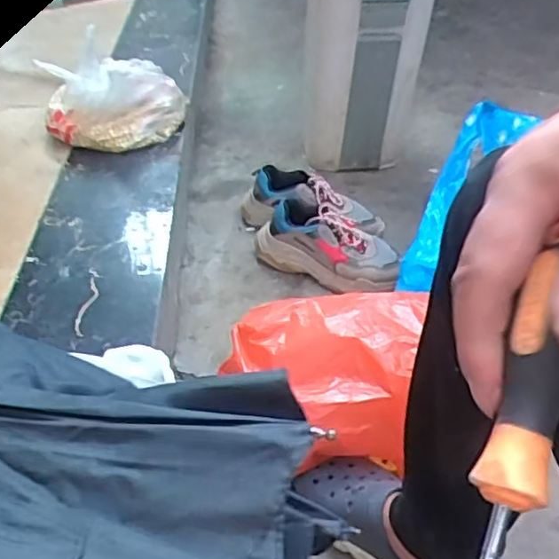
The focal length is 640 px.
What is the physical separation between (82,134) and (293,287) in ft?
1.826

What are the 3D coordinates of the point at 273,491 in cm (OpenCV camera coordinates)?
(-0.2, 5.8, 17.7)

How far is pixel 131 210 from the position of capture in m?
1.094

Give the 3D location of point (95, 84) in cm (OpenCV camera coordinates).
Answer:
(-39.1, -41.3, 134.8)

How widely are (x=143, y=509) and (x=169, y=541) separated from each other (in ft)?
0.037

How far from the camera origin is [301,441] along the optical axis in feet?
0.603

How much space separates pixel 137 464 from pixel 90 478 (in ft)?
0.046

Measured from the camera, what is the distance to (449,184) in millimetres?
1121

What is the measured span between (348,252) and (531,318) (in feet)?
3.101

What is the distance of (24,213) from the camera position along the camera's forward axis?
3.699ft

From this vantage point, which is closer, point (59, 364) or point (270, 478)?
point (270, 478)

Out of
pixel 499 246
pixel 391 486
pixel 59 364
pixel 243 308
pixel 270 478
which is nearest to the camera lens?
pixel 270 478

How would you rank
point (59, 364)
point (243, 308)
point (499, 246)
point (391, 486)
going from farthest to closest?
point (243, 308) → point (391, 486) → point (59, 364) → point (499, 246)

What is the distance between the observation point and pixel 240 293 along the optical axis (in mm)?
1177

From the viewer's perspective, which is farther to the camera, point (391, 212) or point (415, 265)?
point (391, 212)

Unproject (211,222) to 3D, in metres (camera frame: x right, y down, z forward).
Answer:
(-0.148, -0.124, 1.387)

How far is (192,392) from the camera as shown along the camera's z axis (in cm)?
20.5

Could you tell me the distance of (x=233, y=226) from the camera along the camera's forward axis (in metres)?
1.379

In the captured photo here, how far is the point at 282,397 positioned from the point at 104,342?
67.4 centimetres

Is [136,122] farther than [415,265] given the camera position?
Yes

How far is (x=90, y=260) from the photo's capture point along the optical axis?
0.982 meters

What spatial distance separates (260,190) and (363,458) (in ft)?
2.236

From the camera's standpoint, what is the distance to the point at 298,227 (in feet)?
3.837
